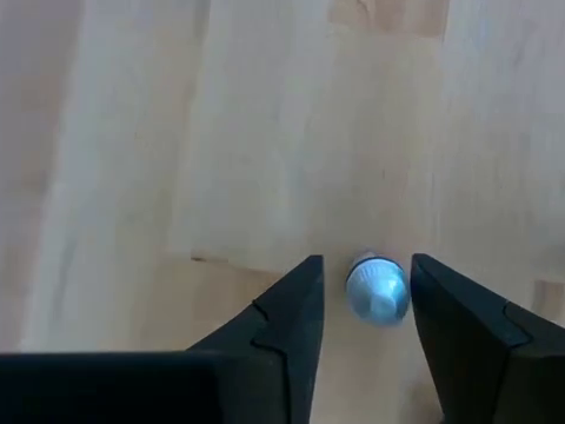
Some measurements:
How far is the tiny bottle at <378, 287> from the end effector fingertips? About 1.0 cm straight-line.
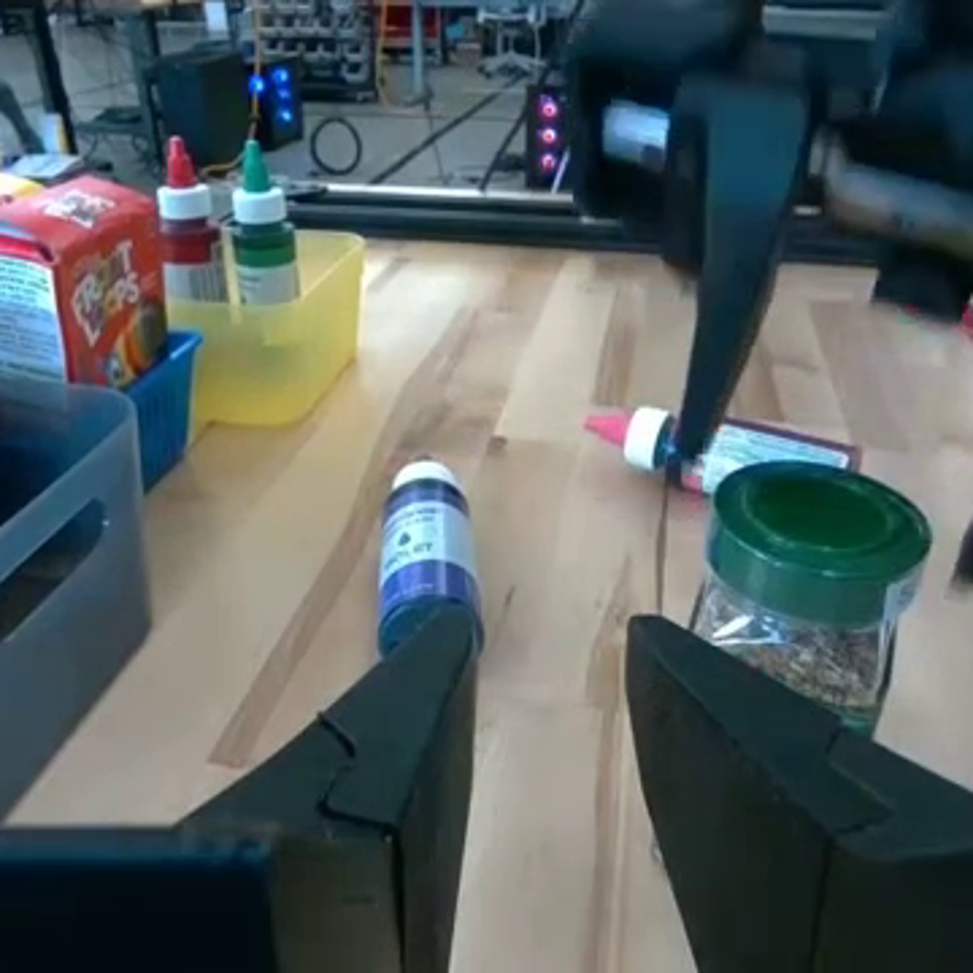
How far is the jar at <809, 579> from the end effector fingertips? About 8.2 cm straight-line.
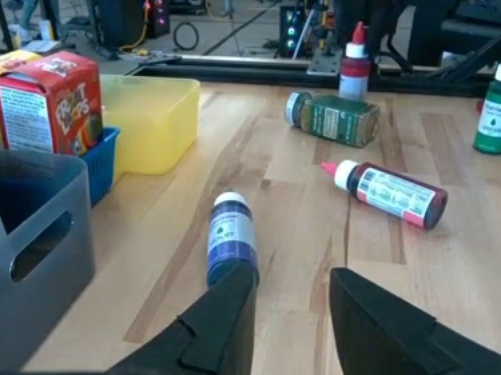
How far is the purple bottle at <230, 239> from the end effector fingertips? About 18.7 cm straight-line.
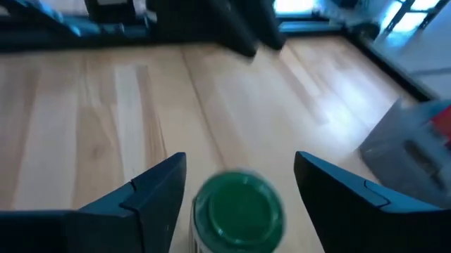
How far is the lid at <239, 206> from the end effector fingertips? About 2.0 cm straight-line.
